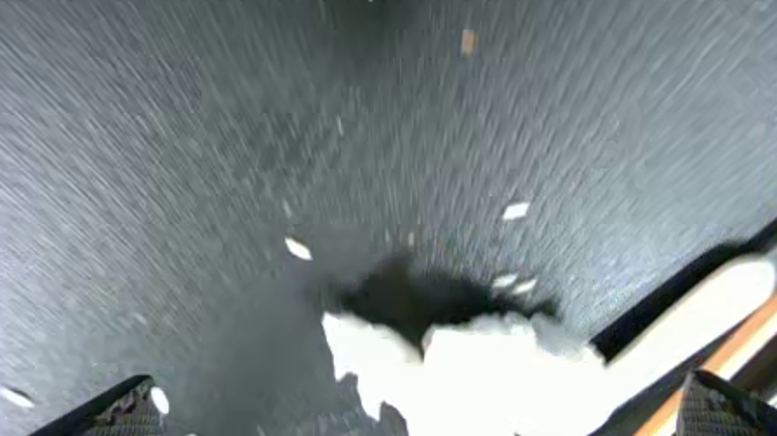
gripper cam: up or down to line up with the round tray at (277,169)? Reply in plain English. Answer: I'd say up.
In this wrist-cam shot, is the wooden chopstick at (763,320) right of the fingers? Yes or no? Answer: Yes.
Distance of the crumpled white tissue at (459,386) from the gripper fingertips in millimeters? Reply in plain English. Answer: About 76 mm.
